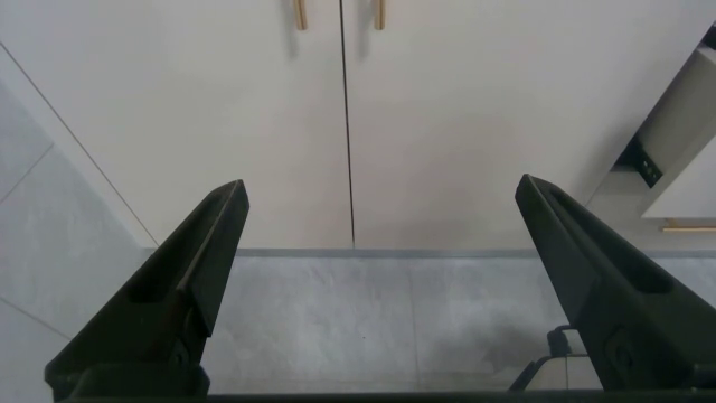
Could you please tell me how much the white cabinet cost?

The photo can't show its price.

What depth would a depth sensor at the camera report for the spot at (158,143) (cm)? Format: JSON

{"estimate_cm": 49.0}

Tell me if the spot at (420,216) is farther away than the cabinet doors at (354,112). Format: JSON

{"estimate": true}

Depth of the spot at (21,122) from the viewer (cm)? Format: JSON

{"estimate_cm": 47.4}

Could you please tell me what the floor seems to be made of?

Grey tiles, perhaps stone or ceramic

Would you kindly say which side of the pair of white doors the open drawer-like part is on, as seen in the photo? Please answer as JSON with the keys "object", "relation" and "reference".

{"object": "open drawer-like part", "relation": "to the right of", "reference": "pair of white doors"}

